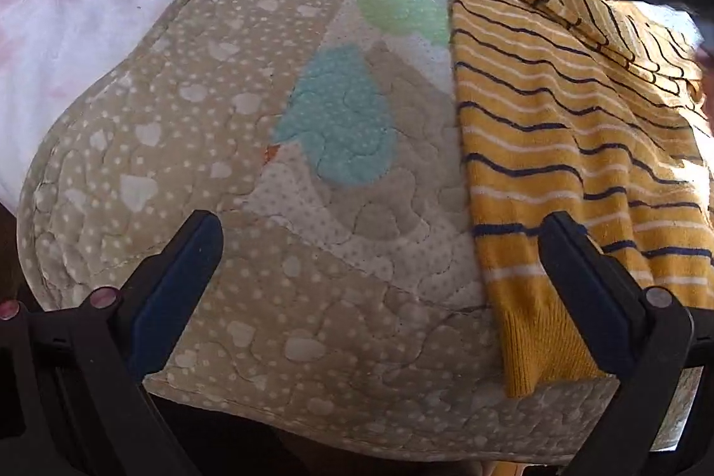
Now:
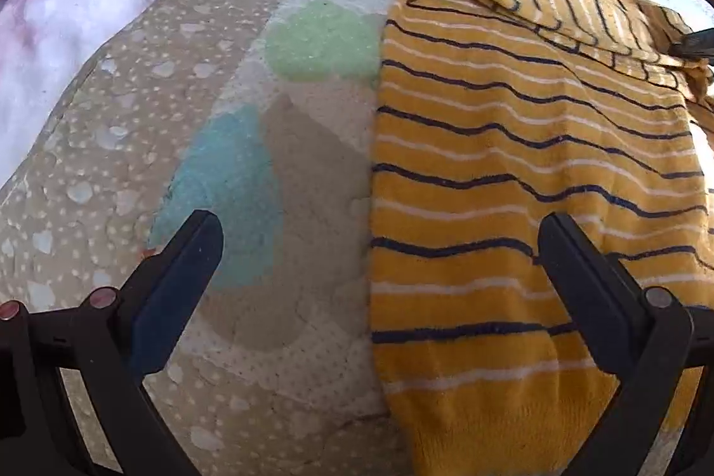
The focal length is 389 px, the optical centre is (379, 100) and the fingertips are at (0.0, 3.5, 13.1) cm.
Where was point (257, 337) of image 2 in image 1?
[377, 228]
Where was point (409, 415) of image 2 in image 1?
[506, 300]
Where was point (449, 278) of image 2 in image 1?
[528, 191]
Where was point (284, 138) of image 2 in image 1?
[385, 73]
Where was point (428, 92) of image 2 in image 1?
[492, 59]
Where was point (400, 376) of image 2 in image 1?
[500, 263]
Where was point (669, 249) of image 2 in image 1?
[682, 204]
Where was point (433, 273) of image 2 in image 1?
[516, 186]
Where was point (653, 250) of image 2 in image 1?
[668, 203]
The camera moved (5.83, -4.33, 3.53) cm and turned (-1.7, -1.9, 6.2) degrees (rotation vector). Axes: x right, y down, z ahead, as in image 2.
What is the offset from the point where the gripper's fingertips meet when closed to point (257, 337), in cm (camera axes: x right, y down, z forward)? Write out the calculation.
In image 1: (377, 228)
Lens distortion: too large to triangulate
Depth ≈ 12.8 cm
Right of the camera ≈ -4.8 cm
Down from the camera ≈ 9.4 cm
From the fingertips = (right, down, depth) − fingertips = (-4.8, 9.4, 12.8) − (0.0, 3.5, 13.1) = (-4.8, 5.9, -0.3) cm
Between the fingers? no
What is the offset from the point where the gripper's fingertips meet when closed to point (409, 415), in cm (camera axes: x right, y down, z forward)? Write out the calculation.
In image 1: (506, 300)
Lens distortion: too large to triangulate
Depth ≈ 11.1 cm
Right of the camera ≈ 1.1 cm
Down from the camera ≈ 11.9 cm
From the fingertips = (right, down, depth) − fingertips = (1.1, 11.9, 11.1) − (0.0, 3.5, 13.1) = (1.1, 8.4, -2.0) cm
Between the fingers? no
